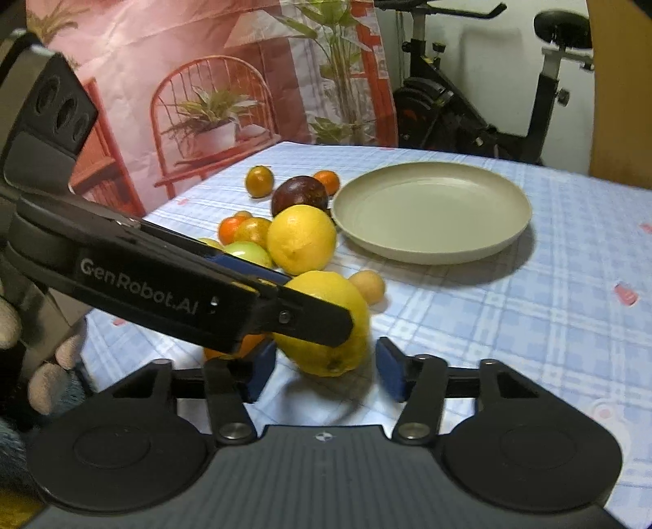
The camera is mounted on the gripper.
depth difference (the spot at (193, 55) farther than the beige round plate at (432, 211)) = 41.3 centimetres
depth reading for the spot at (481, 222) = 25.4 centimetres
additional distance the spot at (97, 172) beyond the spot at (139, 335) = 49.5 centimetres
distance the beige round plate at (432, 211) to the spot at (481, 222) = 5.3 centimetres
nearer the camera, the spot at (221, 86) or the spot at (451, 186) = The spot at (451, 186)
